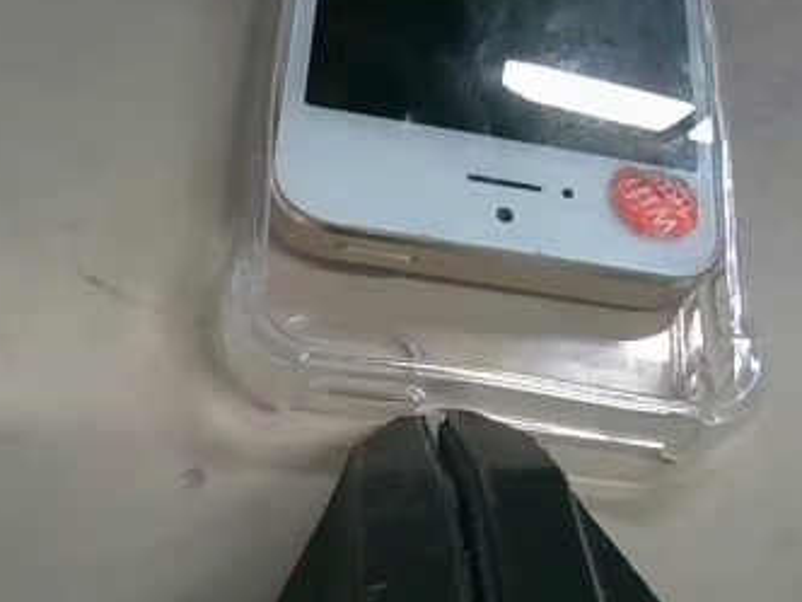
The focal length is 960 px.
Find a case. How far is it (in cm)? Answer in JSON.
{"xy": [317, 337], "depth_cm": 10.8}
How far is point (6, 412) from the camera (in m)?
0.10
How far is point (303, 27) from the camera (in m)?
0.12
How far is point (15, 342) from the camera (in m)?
0.10
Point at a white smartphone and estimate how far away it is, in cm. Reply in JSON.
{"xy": [496, 119], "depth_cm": 11.6}
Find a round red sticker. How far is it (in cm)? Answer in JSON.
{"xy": [655, 204], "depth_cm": 11.5}
